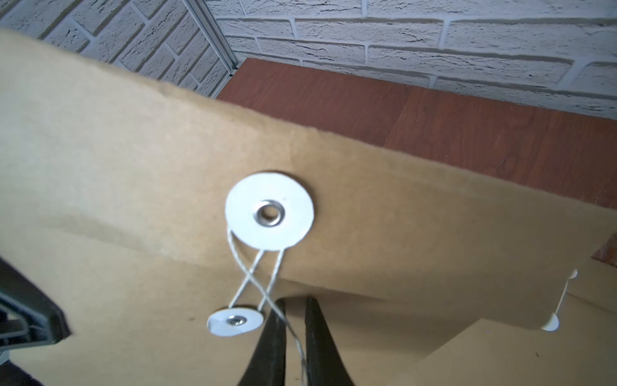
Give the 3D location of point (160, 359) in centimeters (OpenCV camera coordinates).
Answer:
(-7.8, 9.0, 12.2)

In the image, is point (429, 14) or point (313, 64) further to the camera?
point (313, 64)

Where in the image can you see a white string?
[265,295]

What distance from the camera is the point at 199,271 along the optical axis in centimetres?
8.3

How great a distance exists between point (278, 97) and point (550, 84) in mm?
479

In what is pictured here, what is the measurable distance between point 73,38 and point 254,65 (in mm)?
387

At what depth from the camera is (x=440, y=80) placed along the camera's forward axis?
389 millimetres

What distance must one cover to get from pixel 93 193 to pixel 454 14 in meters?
0.435

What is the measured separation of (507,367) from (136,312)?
1.159ft

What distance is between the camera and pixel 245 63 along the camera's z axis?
2.154 feet

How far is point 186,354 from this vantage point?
11.8 centimetres

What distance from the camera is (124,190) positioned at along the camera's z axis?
0.199 ft

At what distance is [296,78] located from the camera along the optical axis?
0.554 meters

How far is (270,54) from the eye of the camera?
605mm

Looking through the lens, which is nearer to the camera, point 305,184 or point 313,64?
point 305,184

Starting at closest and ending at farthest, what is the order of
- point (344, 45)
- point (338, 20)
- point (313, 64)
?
1. point (338, 20)
2. point (344, 45)
3. point (313, 64)

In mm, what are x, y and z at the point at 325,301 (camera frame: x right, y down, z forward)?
(11, 44, 91)

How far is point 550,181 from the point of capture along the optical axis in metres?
0.299
